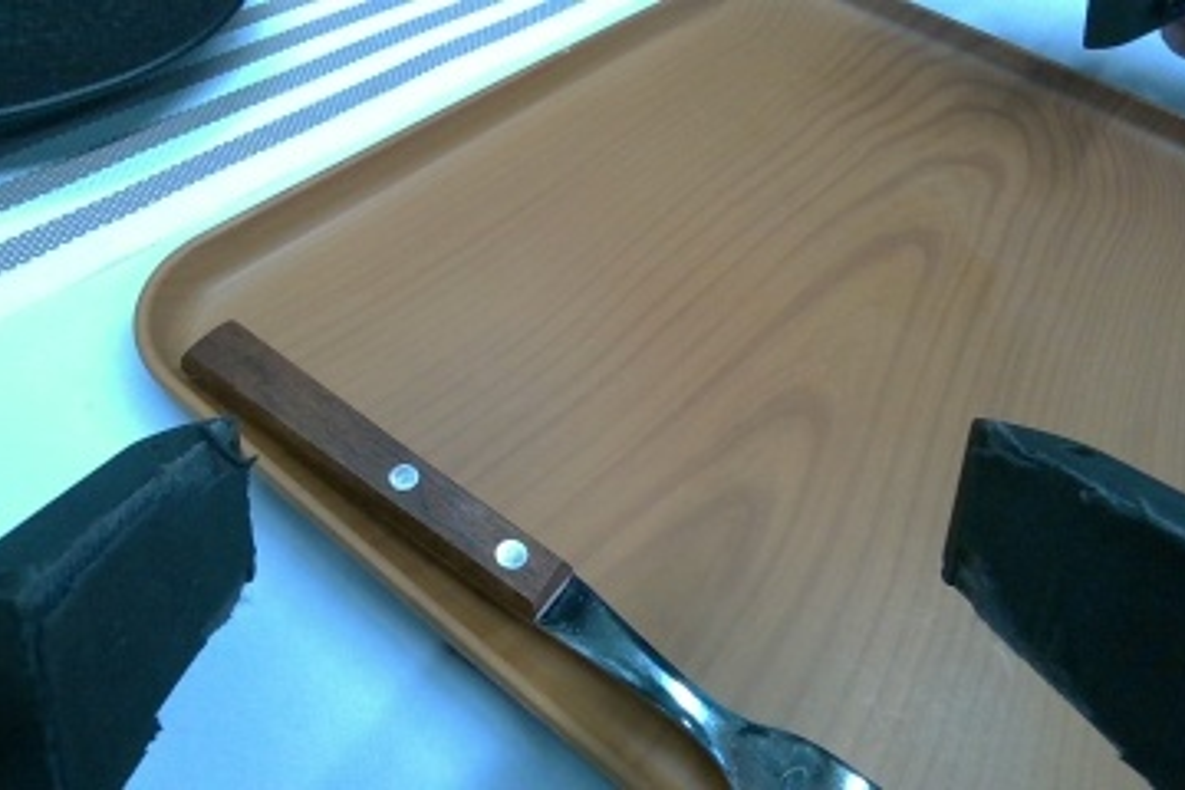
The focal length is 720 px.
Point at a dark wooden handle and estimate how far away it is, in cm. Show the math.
Location: (238, 370)
Opposite edges: (353, 498), (394, 442)
Span in pixels = sqrt((394 - 353)^2 + (498 - 442)^2) = 69 px
Real span: about 1.4 cm
Depth = focal length * real span / span in pixels = 720 * 1.4 / 69 = 14.6 cm
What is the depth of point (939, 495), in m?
0.177
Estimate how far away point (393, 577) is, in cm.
13.4
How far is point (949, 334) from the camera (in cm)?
21.5
